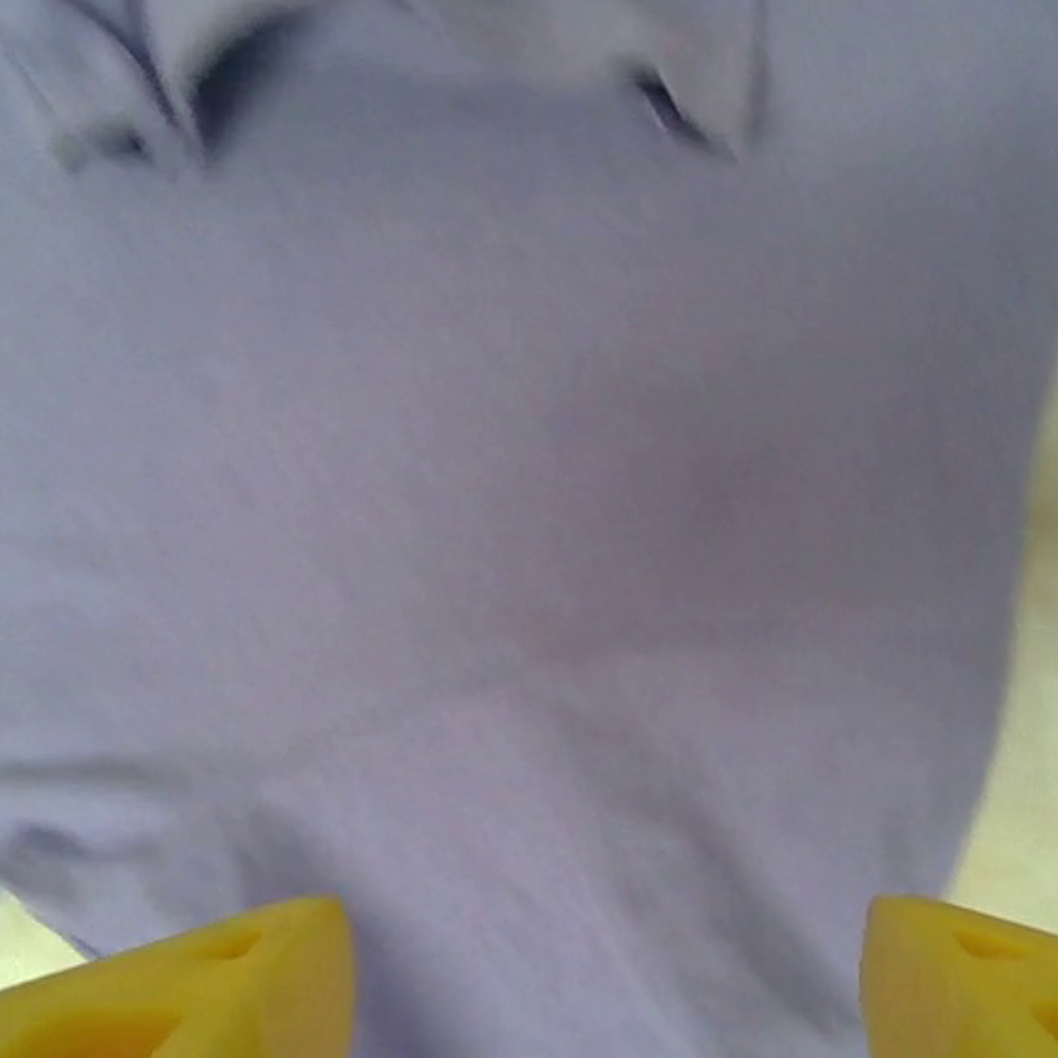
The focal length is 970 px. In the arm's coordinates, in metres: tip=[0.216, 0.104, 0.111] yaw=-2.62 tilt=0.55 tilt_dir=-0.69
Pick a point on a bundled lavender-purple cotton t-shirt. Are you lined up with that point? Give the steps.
Bundled lavender-purple cotton t-shirt: pixel (462, 509)
Spot straight below the gripper: (713, 788)
Error right in the image ≈ -0.053 m
Error up in the image ≈ 0.058 m
Image right, in the arm's axes = (cos(yaw), sin(yaw)) = (cos(-2.62), sin(-2.62)) = (-0.867, -0.498)
Image up, in the arm's axes = (-sin(yaw), cos(yaw)) = (0.498, -0.867)
Move = error right × image right + error up × image up = -0.053 × (-0.867, -0.498) + 0.058 × (0.498, -0.867) = (0.075, -0.024) m
Goal = tip + move = (0.216, 0.104) + (0.075, -0.024) = (0.291, 0.080) m
Distance to move = √(0.075² + (-0.024)²) = 0.079 m
Lined up (within 0.02 m)? 0.079 ≥ 0.02, so no
